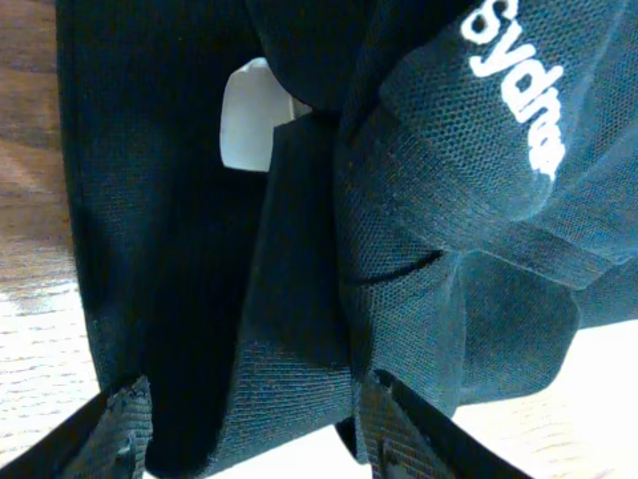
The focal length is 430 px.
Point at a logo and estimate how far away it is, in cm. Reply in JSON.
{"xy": [529, 95], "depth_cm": 7.2}
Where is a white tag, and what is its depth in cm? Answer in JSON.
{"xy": [261, 107], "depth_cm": 11.0}
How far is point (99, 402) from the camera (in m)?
0.075
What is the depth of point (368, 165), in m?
0.082
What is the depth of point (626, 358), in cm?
21.7
